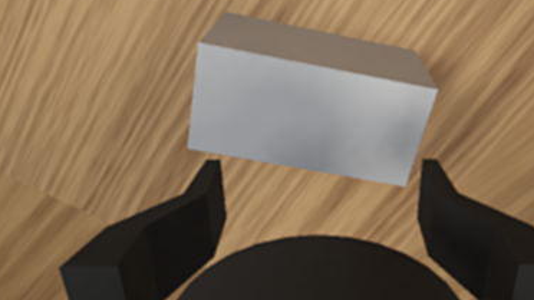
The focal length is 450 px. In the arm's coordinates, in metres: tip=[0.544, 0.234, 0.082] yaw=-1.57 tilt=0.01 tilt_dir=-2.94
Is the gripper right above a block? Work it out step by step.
Block: at (309, 99)
Going straight down, the gripper lands at: (322, 139)
Error right in the picture ≈ -0.005 m
Error up in the picture ≈ 0.018 m
Picture right, in the arm's axes = (cos(yaw), sin(yaw)) = (cos(-1.57), sin(-1.57)) = (0.001, -1.000)
Picture up, in the arm's axes = (-sin(yaw), cos(yaw)) = (1.000, 0.001)
Move = error right * picture right + error up * picture up = -0.005 * (0.001, -1.000) + 0.018 * (1.000, 0.001) = (0.018, 0.005) m
Goal = tip + move = (0.544, 0.234) + (0.018, 0.005) = (0.562, 0.239) m
Length of the move = sqrt(0.018^2 + 0.005^2) = 0.019 m
Lined up (within 0.02 m)? 0.019 < 0.02, so yes
